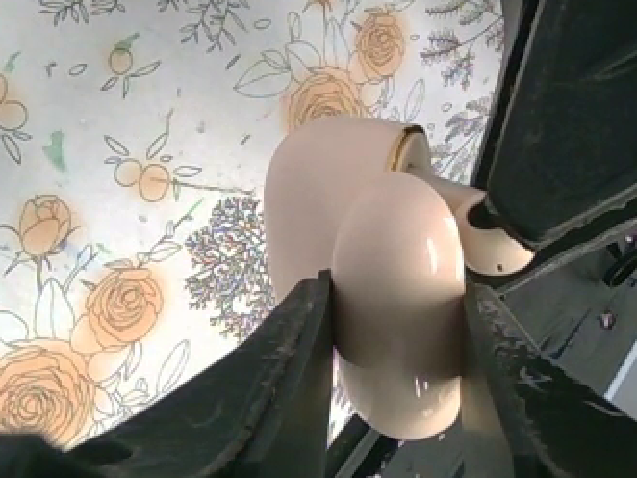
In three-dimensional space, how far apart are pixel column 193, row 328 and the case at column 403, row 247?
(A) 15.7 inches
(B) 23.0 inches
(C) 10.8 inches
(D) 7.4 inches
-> D
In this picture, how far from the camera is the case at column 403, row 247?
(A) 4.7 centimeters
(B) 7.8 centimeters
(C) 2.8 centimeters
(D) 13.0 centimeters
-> D
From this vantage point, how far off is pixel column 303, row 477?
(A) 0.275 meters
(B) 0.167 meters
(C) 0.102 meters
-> C
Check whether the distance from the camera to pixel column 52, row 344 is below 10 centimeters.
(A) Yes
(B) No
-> B
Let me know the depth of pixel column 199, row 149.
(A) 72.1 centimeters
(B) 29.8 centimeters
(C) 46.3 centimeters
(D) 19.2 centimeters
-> B
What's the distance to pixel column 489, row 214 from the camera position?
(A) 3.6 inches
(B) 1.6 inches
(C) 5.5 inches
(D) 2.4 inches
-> C
